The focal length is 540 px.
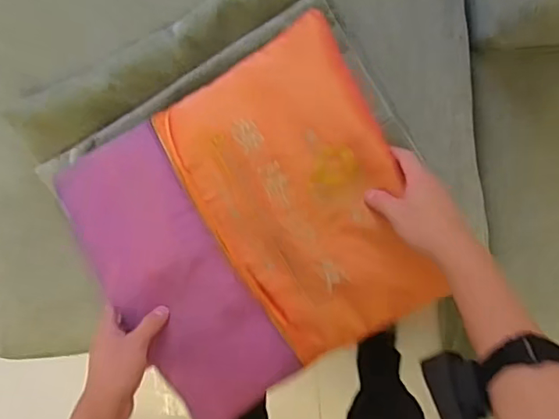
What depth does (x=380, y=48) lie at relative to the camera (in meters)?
0.80

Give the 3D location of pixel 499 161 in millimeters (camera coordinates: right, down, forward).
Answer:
(369, -80, 872)

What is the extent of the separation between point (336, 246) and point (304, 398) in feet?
2.55

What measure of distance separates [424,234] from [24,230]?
0.57 meters

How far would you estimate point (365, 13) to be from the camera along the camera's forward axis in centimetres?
78.9

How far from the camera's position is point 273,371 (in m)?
0.62

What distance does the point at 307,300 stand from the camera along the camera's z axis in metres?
0.60

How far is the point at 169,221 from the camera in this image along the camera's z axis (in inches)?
23.42

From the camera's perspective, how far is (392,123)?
0.74 m

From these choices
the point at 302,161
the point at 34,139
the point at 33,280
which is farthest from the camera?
the point at 33,280

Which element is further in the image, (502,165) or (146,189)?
(502,165)

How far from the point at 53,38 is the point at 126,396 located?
0.53 metres

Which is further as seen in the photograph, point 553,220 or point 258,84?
point 553,220

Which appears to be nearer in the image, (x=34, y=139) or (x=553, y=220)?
(x=34, y=139)

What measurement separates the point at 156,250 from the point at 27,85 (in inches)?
13.19

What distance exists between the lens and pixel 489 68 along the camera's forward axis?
32.27 inches

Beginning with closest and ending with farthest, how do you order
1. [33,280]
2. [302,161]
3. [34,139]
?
[302,161] → [34,139] → [33,280]

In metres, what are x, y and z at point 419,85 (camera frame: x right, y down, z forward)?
(0.213, -0.188, 0.796)

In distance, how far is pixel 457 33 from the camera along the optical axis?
794mm

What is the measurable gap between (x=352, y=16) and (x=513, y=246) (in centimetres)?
47.1

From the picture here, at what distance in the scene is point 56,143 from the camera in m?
0.73

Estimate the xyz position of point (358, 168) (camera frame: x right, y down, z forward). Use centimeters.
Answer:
(8.6, -4.5, 57.1)

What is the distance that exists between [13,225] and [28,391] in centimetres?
84.4
